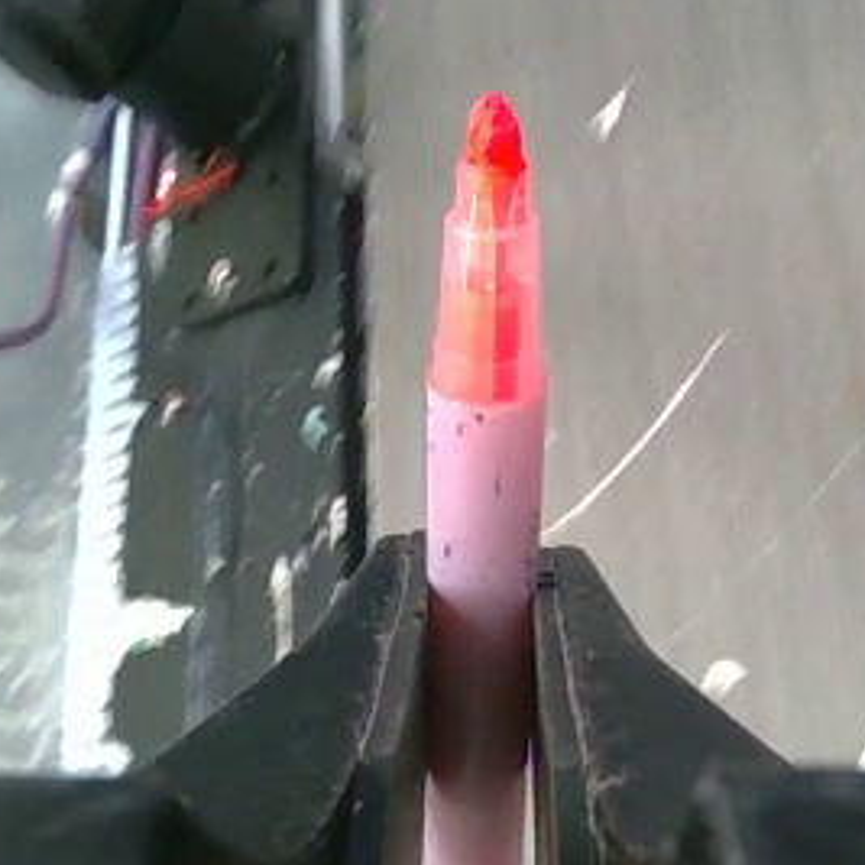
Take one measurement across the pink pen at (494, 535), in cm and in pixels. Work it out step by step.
Physical span ≈ 1.0 cm
Endpoints: (428, 535), (538, 536)
Span in pixels = √((538 − 428)² + (536 − 535)²) = 110 px
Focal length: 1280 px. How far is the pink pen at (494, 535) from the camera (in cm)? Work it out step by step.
Depth = focal length × physical span / span in pixels = 1280 × 1.0 / 110 = 11.6 cm
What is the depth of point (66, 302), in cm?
54.6
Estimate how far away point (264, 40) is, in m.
0.486
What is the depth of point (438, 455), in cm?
11.7
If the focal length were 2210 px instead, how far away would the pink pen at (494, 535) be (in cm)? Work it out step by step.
Depth = focal length × physical span / span in pixels = 2210 × 1.0 / 110 = 20.1 cm
